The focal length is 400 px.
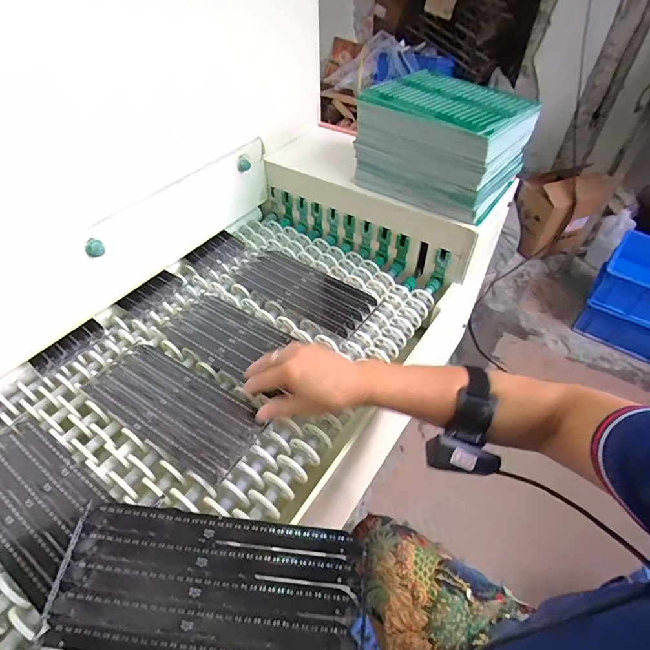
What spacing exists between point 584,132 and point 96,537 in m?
2.205

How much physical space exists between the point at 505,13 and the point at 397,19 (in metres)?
0.869

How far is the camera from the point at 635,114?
60.66 inches

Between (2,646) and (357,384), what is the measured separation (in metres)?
0.389

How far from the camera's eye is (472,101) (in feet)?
1.888

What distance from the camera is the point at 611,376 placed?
162.1 centimetres

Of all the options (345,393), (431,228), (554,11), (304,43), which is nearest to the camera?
(345,393)

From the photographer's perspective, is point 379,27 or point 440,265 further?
point 379,27

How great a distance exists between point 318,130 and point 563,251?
5.367 feet

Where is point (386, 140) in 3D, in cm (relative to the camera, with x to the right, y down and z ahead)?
(8.9, -27.0, 59.0)

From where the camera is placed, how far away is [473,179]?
53.7 cm

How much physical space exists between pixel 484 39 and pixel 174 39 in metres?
1.712

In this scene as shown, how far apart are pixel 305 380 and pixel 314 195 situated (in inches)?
16.97

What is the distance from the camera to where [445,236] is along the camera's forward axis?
0.625 meters

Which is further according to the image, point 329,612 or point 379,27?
point 379,27

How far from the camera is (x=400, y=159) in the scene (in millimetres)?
594

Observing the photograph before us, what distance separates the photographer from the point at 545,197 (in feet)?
5.700

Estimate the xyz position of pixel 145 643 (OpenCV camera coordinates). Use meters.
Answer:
(-0.128, 0.228, 0.288)

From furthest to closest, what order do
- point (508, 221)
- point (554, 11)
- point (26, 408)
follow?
point (508, 221) > point (554, 11) > point (26, 408)

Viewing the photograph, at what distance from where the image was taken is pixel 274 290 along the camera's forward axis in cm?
63.6

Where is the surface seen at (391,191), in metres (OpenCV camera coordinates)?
(0.106, -0.212, 0.640)

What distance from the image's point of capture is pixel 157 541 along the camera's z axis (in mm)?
321

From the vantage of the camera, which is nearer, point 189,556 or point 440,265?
point 189,556
